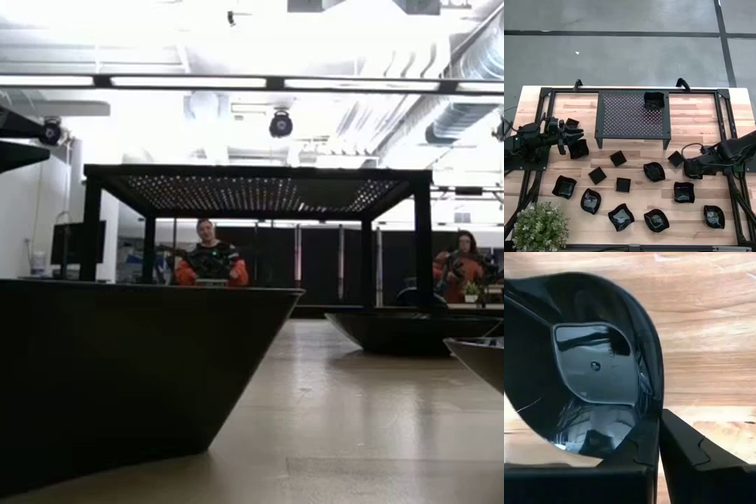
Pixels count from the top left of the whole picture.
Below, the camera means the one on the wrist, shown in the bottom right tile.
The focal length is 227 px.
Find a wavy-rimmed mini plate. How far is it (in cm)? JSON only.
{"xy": [575, 371], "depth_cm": 12.3}
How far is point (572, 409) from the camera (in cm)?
13.0
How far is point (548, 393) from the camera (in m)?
0.13
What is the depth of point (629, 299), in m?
0.11
